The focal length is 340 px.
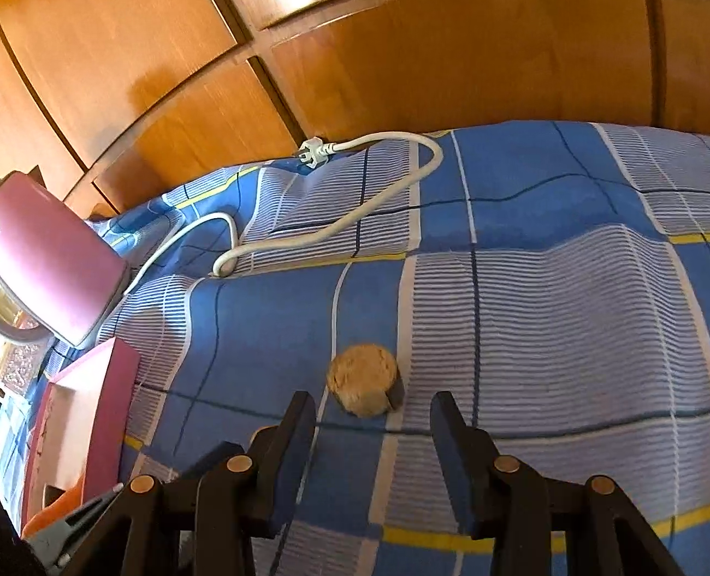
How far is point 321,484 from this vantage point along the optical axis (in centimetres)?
13.8

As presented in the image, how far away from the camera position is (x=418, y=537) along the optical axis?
0.351 feet

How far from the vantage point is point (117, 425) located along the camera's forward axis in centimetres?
19.7

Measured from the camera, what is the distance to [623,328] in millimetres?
117

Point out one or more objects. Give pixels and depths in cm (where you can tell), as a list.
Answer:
- pink kettle (46, 268)
- tray (106, 420): 18.8 cm

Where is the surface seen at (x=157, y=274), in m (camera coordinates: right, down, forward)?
(-0.214, -0.018, 0.319)

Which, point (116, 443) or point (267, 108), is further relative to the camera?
point (267, 108)

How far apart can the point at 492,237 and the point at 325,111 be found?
8.84 inches

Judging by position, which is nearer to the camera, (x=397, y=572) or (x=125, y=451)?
(x=397, y=572)

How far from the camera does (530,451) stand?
0.112 meters

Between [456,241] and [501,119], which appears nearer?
[456,241]

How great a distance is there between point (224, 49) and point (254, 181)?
0.156m

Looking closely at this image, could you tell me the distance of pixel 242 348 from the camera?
210 mm

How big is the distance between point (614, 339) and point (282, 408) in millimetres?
173

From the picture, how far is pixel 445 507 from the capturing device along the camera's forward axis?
0.366ft

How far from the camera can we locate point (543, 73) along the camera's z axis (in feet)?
0.742

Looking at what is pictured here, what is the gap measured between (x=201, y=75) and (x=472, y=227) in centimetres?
32.9

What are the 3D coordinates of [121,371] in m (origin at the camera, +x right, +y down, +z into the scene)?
(-0.195, 0.065, 0.224)
